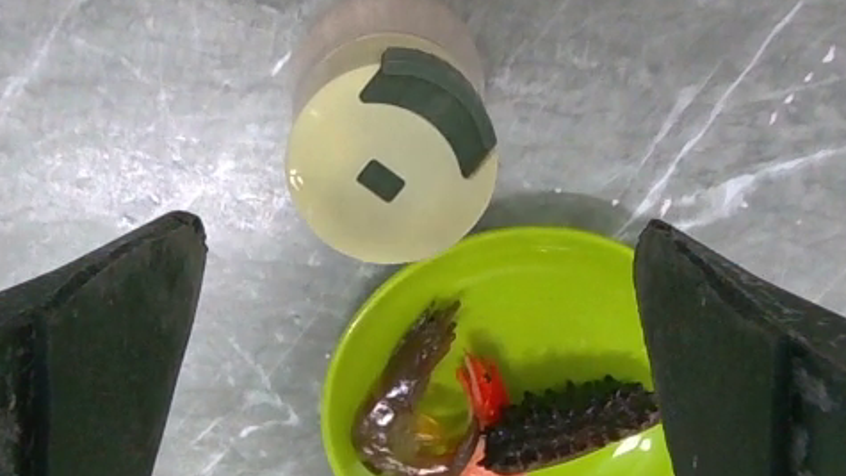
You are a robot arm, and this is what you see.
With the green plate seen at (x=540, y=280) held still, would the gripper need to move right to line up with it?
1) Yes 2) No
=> 1
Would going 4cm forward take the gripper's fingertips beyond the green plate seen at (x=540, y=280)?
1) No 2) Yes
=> 1
